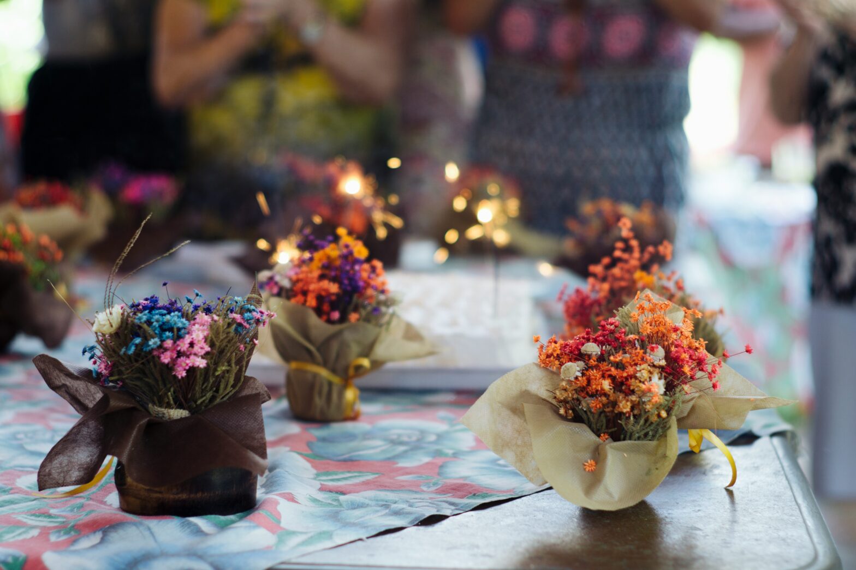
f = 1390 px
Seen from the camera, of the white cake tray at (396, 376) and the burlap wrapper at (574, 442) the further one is the white cake tray.
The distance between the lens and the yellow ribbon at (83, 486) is 102 cm.
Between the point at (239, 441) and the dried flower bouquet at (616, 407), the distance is 27 cm.
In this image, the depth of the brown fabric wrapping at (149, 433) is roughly 98 cm.
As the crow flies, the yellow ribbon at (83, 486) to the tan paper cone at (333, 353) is 26 cm.
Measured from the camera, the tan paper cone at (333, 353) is 120 cm away.
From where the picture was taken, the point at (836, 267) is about 183 cm away.
